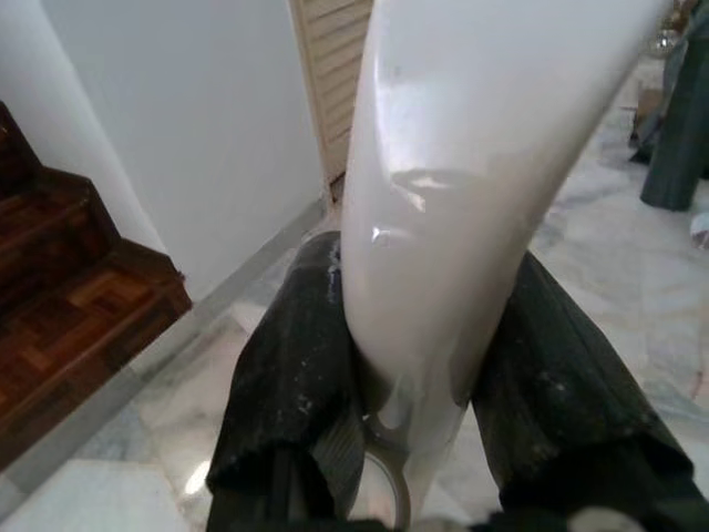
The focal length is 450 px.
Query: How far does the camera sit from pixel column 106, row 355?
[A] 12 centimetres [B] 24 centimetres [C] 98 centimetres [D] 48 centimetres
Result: [C] 98 centimetres
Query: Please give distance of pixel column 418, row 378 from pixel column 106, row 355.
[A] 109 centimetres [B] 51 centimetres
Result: [A] 109 centimetres
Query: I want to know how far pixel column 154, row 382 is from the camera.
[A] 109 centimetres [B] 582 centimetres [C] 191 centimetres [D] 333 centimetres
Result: [A] 109 centimetres
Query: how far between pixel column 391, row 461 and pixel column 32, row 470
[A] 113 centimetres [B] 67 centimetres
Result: [A] 113 centimetres
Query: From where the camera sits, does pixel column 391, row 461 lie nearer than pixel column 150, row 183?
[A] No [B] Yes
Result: [B] Yes
